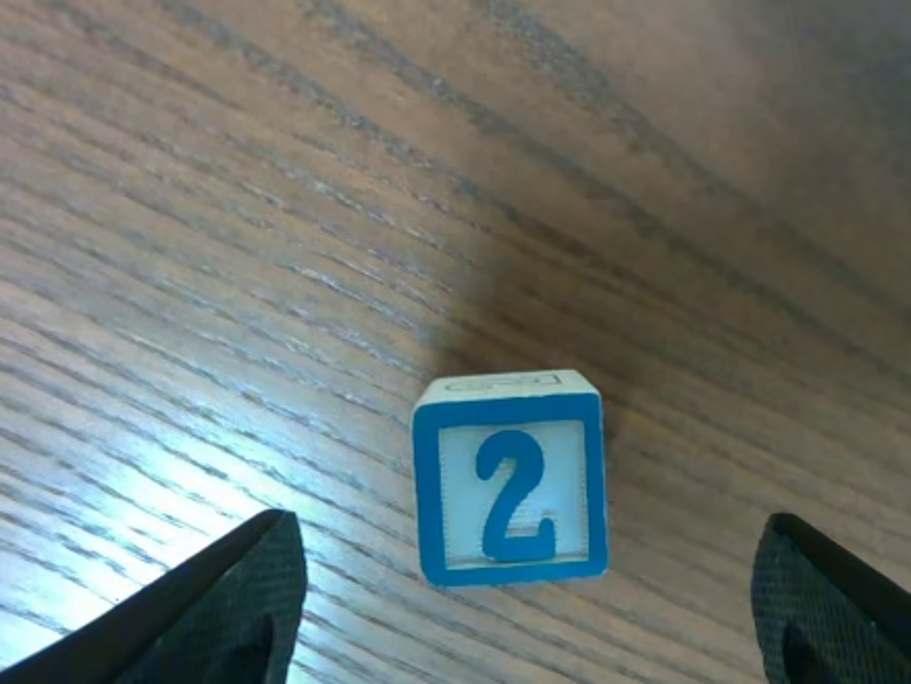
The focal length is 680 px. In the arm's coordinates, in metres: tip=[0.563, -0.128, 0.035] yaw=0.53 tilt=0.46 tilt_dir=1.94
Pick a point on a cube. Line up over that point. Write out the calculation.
Cube: pixel (506, 427)
Where the gripper would land: (512, 529)
Gap right in the picture: about -0.001 m
Gap up in the picture: about 0.017 m
Picture right, in the arm's axes = (cos(yaw), sin(yaw)) = (cos(0.53), sin(0.53)) = (0.863, 0.506)
Picture up, in the arm's axes = (-sin(yaw), cos(yaw)) = (-0.506, 0.863)
Move = gap right * picture right + gap up * picture up = -0.001 * (0.863, 0.506) + 0.017 * (-0.506, 0.863) = (-0.009, 0.014) m
New position = tip + move = (0.563, -0.128) + (-0.009, 0.014) = (0.554, -0.114) m
Length of the move = sqrt((-0.009)^2 + 0.014^2) = 0.017 m
Lined up before the move (within 0.02 m)? 0.017 < 0.02, so yes
